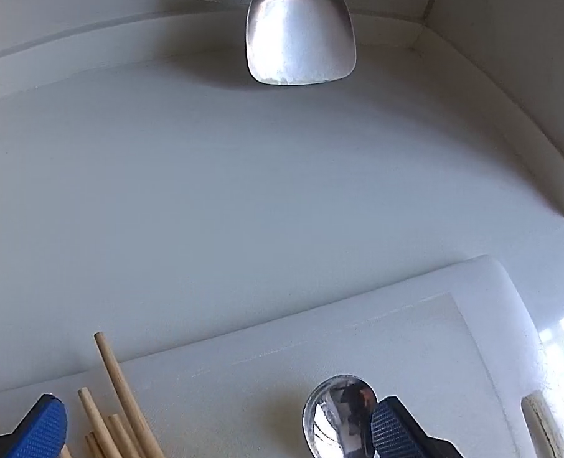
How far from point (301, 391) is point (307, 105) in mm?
209

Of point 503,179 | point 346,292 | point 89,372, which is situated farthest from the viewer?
point 503,179

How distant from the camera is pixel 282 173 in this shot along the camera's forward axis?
0.753 ft

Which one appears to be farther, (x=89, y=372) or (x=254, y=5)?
(x=254, y=5)

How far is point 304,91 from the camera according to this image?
294 millimetres

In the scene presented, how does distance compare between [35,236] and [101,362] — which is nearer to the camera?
[101,362]

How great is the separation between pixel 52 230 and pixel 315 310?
0.141m

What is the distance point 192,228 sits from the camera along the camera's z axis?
19.2 centimetres

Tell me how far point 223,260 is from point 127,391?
0.080 m

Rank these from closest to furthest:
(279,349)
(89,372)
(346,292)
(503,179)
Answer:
(89,372)
(279,349)
(346,292)
(503,179)

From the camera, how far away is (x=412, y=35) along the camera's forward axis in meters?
0.396

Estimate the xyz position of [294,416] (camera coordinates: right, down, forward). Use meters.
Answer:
(0.007, 0.074, 0.139)

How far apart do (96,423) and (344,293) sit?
0.419ft

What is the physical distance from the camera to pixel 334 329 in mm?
167

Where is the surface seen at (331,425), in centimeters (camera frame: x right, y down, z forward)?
(2.1, 7.2, 12.8)

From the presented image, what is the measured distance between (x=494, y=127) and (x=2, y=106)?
1.492 feet

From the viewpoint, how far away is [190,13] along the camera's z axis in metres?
0.278

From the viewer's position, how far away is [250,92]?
27.8cm

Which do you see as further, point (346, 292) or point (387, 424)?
point (346, 292)

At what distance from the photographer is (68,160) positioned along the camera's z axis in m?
0.206

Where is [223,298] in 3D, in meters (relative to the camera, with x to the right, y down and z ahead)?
(-0.027, 0.032, 0.172)

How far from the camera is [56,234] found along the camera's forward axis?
0.174 m

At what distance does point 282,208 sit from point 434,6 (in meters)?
0.360
